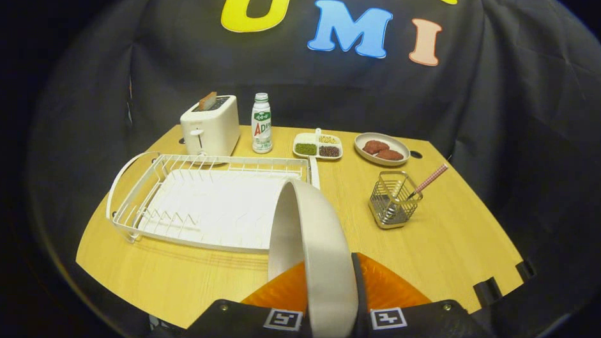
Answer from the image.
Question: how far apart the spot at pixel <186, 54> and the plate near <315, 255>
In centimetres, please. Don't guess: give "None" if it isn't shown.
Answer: 97.2

